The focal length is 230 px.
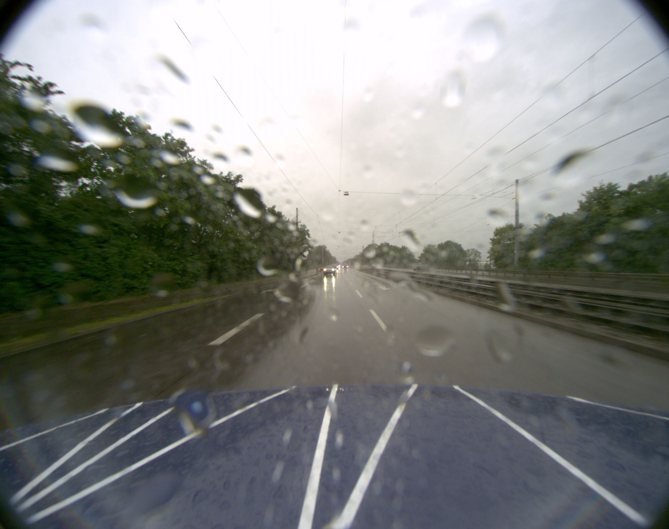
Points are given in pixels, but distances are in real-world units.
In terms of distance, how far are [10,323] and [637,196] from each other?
37.0 m

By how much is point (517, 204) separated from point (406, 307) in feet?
104

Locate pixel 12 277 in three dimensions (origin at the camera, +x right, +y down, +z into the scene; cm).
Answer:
(-1081, 35, 785)

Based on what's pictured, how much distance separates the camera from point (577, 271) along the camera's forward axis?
2254 cm

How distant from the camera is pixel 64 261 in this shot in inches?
349

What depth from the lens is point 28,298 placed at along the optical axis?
26.0 ft

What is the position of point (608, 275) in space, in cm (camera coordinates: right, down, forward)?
(1999, 60, 1723)

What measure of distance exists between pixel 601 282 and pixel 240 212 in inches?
1227

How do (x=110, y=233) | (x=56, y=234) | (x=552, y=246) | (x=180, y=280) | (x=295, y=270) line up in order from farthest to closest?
(x=295, y=270)
(x=552, y=246)
(x=180, y=280)
(x=110, y=233)
(x=56, y=234)

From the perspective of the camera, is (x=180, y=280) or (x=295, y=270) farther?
(x=295, y=270)

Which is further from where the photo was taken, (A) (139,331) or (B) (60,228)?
(B) (60,228)

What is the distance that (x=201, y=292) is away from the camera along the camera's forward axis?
1463 centimetres

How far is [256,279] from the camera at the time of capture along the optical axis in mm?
23429

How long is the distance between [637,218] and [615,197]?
3785 millimetres

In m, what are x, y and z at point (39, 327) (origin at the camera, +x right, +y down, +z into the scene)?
(-8.28, 1.70, 6.57)

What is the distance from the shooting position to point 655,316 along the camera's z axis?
5.81 metres

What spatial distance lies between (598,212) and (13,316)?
3731cm

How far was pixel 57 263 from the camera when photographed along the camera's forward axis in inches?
340

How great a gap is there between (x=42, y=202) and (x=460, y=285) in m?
19.4

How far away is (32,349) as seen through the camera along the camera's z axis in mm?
4855

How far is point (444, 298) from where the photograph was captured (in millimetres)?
10095

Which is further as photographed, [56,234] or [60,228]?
[56,234]

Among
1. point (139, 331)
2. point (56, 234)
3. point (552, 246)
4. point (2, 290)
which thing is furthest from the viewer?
point (552, 246)
